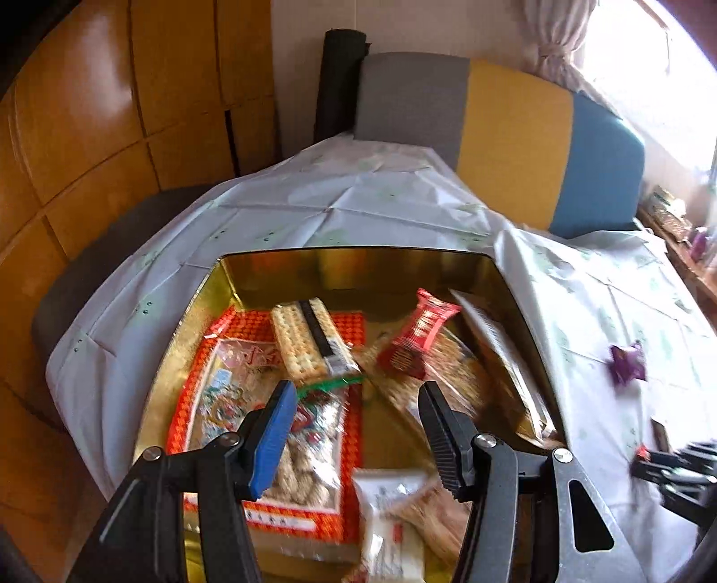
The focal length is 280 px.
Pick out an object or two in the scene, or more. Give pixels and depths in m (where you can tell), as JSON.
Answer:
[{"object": "cracker pack", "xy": [309, 336], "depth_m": 0.211}, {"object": "big red-bordered bag", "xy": [251, 404]}, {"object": "gold-lined box", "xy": [341, 264], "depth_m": 0.262}, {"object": "red snack packet", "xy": [421, 332], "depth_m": 0.192}, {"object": "white wrapped bar", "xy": [390, 507], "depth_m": 0.129}]

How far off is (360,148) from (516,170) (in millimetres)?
506

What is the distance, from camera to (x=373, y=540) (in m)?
0.121

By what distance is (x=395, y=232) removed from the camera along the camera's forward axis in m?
0.356

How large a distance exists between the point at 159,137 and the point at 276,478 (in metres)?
0.950

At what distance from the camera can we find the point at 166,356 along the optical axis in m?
0.173

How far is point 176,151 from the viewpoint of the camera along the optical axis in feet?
2.126

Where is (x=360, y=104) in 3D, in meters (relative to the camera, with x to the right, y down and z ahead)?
(0.013, -0.724, 0.754)

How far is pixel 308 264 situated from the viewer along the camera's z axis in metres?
0.261

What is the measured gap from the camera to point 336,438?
174 millimetres

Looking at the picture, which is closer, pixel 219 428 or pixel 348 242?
pixel 219 428

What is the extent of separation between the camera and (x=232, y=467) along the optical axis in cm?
6.4

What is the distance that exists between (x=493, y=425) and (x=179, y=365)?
237 millimetres

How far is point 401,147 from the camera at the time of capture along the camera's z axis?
0.701 meters

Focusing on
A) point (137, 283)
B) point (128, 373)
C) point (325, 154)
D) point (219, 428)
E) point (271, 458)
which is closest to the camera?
point (271, 458)

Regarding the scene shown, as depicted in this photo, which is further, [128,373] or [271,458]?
[128,373]

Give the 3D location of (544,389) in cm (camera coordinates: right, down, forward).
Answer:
(12.9, 5.2, 15.2)

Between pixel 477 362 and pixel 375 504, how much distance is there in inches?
4.82
